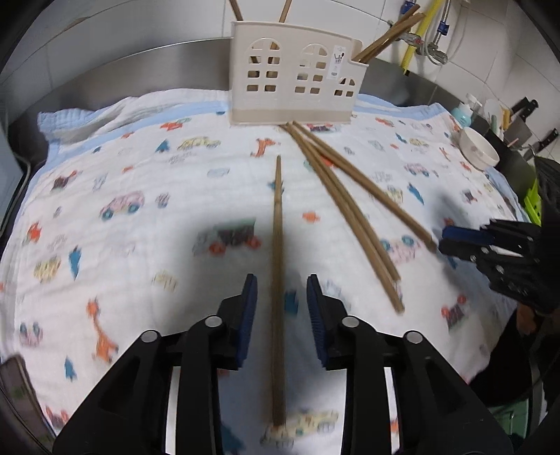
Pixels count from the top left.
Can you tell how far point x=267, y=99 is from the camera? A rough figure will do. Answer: Approximately 24cm.
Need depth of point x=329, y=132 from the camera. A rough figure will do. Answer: Roughly 28cm from the viewpoint.
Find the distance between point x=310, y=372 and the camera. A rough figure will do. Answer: Around 11cm.
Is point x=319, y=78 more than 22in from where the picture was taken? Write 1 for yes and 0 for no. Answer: 0
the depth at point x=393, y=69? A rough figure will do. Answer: About 37cm from the camera.
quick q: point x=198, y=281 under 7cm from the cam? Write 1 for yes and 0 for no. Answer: 0
